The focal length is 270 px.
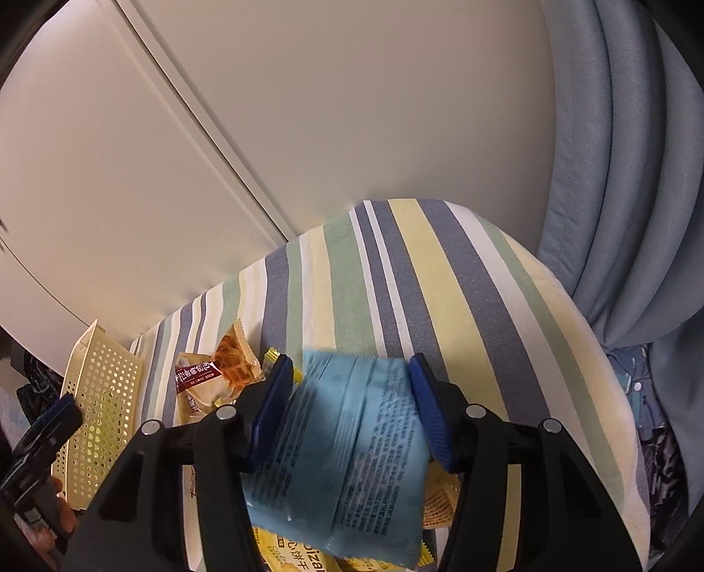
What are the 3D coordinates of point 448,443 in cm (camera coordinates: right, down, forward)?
(2.9, 4.6, 6.8)

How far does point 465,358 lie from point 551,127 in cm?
34.4

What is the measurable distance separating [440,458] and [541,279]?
16.0 centimetres

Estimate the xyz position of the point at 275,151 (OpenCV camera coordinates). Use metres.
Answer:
(-0.076, -0.137, 0.239)

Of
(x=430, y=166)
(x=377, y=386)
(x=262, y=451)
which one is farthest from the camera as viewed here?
(x=430, y=166)

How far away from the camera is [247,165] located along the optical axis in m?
0.242

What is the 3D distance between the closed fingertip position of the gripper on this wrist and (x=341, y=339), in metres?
0.088

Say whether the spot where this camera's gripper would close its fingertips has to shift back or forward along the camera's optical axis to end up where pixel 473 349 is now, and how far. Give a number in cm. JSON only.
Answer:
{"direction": "forward", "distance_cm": 3.5}

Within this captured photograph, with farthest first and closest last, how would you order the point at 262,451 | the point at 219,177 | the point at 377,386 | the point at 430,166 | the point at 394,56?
the point at 430,166 → the point at 219,177 → the point at 394,56 → the point at 377,386 → the point at 262,451

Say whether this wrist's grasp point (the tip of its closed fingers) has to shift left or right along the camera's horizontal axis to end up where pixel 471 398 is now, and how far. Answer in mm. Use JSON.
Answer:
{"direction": "right", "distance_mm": 73}

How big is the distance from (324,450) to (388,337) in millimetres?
119

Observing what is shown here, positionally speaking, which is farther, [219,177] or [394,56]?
[219,177]

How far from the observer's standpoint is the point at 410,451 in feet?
0.286

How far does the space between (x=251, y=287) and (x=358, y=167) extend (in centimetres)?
18.2

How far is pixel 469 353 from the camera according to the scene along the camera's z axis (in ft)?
0.540

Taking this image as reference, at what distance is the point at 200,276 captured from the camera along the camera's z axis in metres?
0.325

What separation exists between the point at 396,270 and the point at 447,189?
15.2 centimetres

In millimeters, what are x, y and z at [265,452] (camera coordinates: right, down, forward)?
(-28, 53, 73)

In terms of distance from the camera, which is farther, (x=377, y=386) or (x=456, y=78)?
(x=456, y=78)

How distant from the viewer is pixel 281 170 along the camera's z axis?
0.255 m

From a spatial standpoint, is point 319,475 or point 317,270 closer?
point 319,475

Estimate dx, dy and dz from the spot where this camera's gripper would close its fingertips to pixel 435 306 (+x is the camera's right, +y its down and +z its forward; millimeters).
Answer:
(62, -23, 68)

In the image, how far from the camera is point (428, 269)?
220mm

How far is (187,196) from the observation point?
0.810 ft

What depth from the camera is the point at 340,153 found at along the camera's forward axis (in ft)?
0.838

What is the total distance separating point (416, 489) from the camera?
0.076 meters

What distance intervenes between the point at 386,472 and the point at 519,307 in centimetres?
14.4
